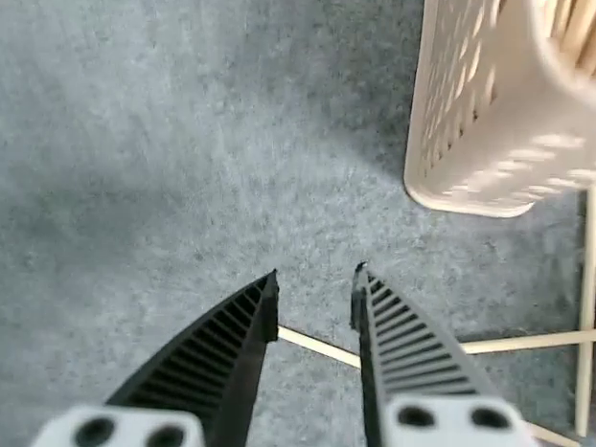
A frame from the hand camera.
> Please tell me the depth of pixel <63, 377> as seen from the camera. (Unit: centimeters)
24.2 centimeters.
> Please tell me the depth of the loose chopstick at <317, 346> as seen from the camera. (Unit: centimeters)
23.1 centimeters.
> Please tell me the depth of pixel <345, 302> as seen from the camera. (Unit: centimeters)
23.4 centimeters.
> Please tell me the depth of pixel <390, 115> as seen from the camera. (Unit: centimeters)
24.2 centimeters.
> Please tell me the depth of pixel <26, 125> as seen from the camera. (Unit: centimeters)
26.2 centimeters.
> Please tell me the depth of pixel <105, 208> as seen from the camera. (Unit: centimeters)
25.1 centimeters.
